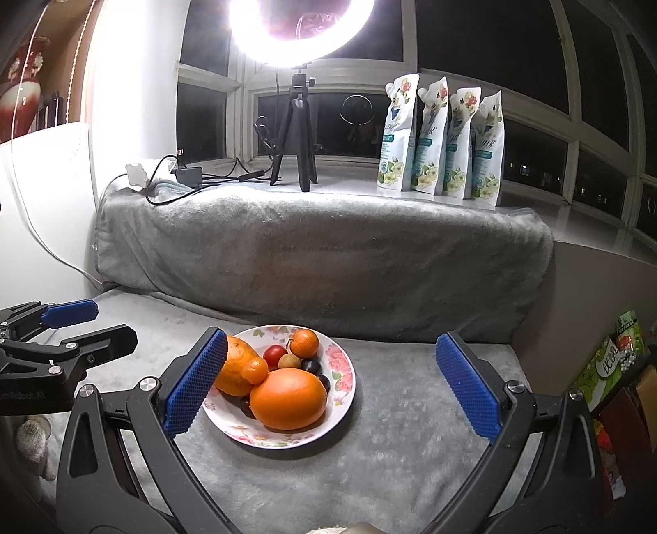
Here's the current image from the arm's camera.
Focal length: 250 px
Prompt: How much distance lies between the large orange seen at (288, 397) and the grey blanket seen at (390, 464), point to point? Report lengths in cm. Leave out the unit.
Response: 12.6

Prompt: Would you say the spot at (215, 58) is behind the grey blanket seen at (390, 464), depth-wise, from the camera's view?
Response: yes

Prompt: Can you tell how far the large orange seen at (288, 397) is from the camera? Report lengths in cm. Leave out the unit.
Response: 20.1

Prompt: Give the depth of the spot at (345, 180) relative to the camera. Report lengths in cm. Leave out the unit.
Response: 52.0

